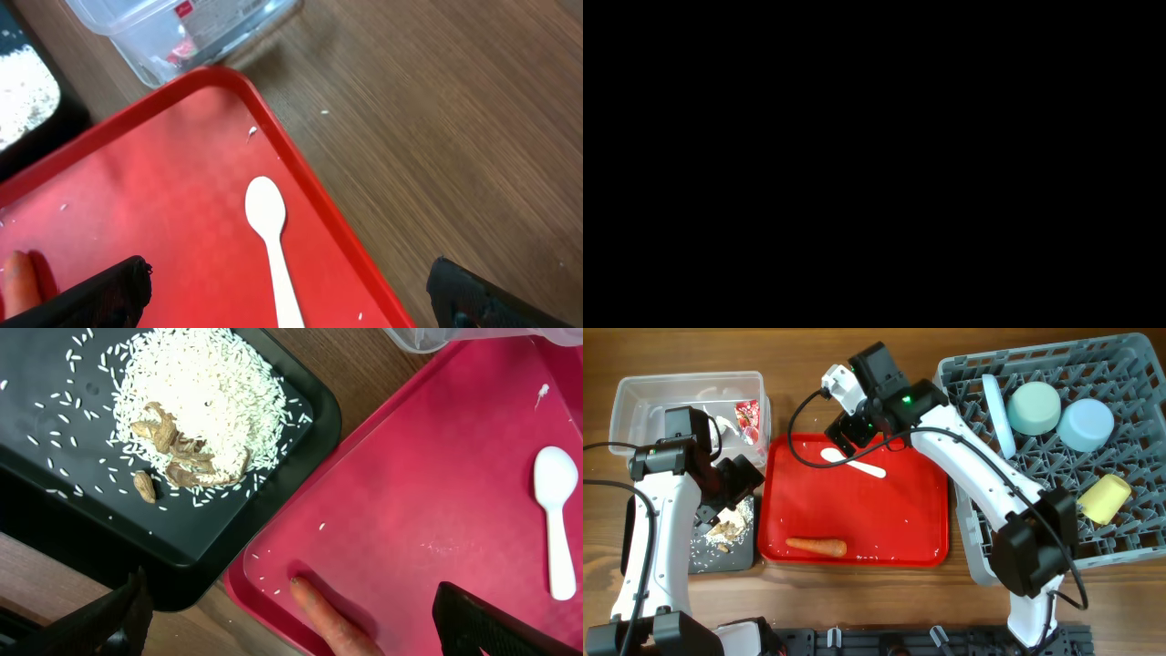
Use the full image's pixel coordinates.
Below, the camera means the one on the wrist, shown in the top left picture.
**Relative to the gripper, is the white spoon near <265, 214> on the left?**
Yes

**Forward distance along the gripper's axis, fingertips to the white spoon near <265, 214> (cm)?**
Approximately 14.6 cm

